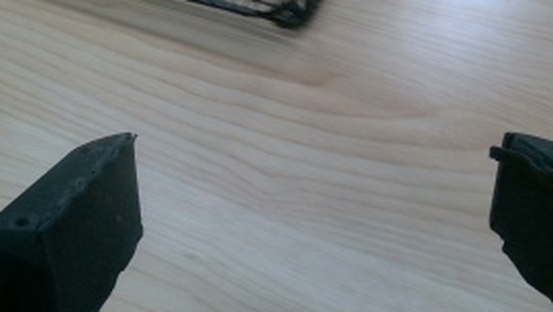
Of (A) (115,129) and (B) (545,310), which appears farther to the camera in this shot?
(A) (115,129)

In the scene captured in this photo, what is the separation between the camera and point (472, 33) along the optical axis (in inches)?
9.30

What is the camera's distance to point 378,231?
0.584 ft

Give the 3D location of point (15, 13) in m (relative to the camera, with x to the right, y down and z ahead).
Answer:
(-0.146, -0.080, 0.242)

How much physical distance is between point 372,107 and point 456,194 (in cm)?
5.5

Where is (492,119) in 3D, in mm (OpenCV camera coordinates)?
(102, -17, 206)

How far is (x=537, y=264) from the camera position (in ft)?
0.270

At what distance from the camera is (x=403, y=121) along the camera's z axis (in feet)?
0.675

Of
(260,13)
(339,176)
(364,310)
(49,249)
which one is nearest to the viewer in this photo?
(49,249)

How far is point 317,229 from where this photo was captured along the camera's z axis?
0.178 metres

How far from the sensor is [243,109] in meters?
0.209

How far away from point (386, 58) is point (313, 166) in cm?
7.6

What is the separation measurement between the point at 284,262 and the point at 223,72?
100mm

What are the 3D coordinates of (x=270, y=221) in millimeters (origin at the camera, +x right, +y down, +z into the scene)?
(-2, 26, 180)

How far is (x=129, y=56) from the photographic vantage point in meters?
0.226

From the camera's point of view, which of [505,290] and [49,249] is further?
[505,290]

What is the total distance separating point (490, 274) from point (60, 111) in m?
0.198

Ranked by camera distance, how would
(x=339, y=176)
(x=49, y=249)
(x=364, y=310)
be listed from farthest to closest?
(x=339, y=176), (x=364, y=310), (x=49, y=249)

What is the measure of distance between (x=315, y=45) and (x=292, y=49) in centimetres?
1.2

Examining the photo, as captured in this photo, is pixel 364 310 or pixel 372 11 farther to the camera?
pixel 372 11

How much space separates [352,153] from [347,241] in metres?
0.040

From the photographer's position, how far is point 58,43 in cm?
23.0

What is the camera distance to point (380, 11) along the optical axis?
24.5cm
